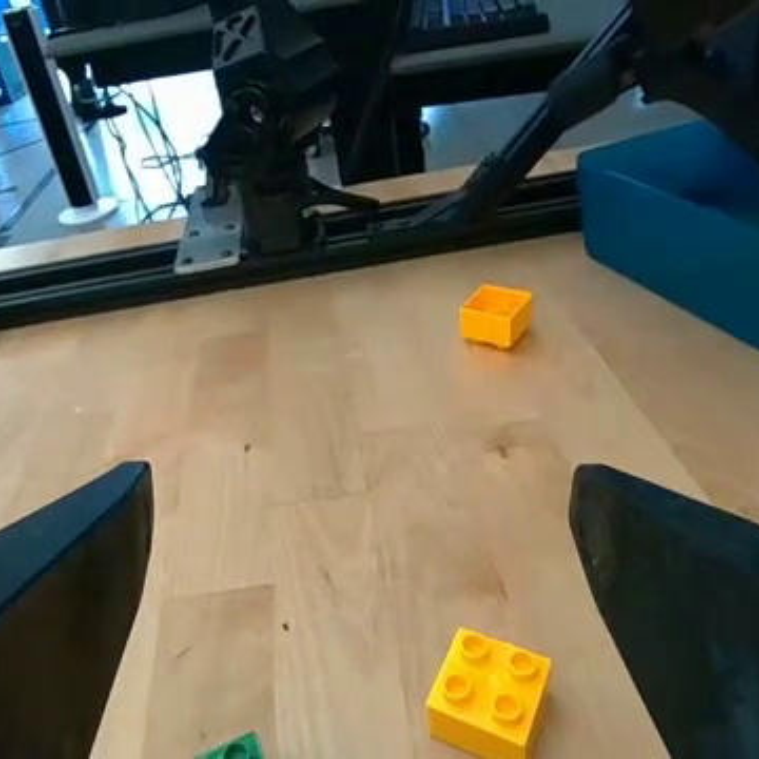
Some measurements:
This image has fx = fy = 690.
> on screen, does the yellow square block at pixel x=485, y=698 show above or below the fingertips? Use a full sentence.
In the picture, the yellow square block at pixel x=485, y=698 is below the fingertips.
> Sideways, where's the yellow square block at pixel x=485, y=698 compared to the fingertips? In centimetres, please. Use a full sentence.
The left/right displacement of the yellow square block at pixel x=485, y=698 relative to the tool tip is 4.8 cm to the right.
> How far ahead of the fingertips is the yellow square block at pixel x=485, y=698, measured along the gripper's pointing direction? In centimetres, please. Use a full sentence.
The fingertips would draw even with the yellow square block at pixel x=485, y=698 after a forward move of 7.1 cm.
